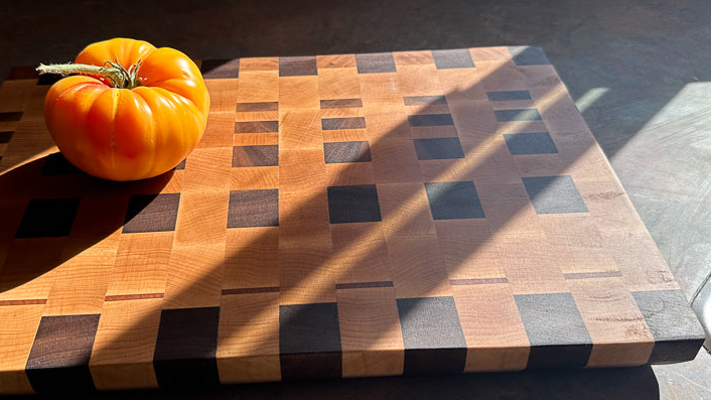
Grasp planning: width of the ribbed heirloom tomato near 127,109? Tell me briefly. 10.5 centimeters, roughly.
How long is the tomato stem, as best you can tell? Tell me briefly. Looks like 6.6 centimeters.
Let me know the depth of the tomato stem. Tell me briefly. Roughly 56.8 centimeters from the viewpoint.
